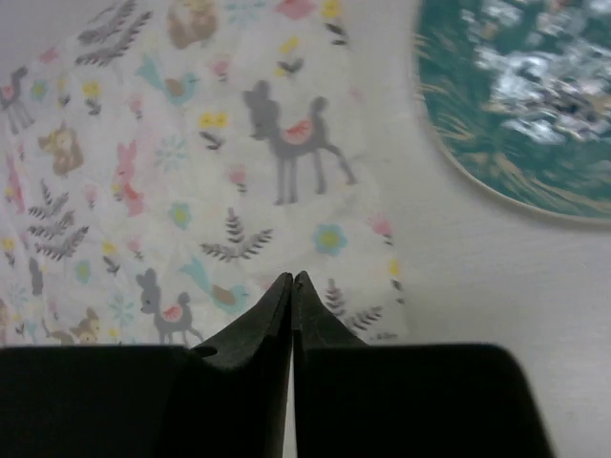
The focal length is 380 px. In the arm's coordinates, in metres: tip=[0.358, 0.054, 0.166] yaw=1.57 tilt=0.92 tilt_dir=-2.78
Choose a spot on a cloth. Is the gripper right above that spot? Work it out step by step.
Cloth: at (183, 150)
Spot straight below the gripper: (384, 250)
Gap right in the picture: about -0.179 m
Gap up in the picture: about 0.088 m
Picture right, in the arm's axes = (cos(yaw), sin(yaw)) = (cos(1.57), sin(1.57)) = (0.001, 1.000)
Picture up, in the arm's axes = (-sin(yaw), cos(yaw)) = (-1.000, 0.001)
Move = gap right * picture right + gap up * picture up = -0.179 * (0.001, 1.000) + 0.088 * (-1.000, 0.001) = (-0.088, -0.179) m
New position = tip + move = (0.358, 0.054) + (-0.088, -0.179) = (0.270, -0.125) m
Distance to move = sqrt((-0.088)^2 + (-0.179)^2) = 0.199 m
Lined up (within 0.02 m)? 0.199 >= 0.02, so no
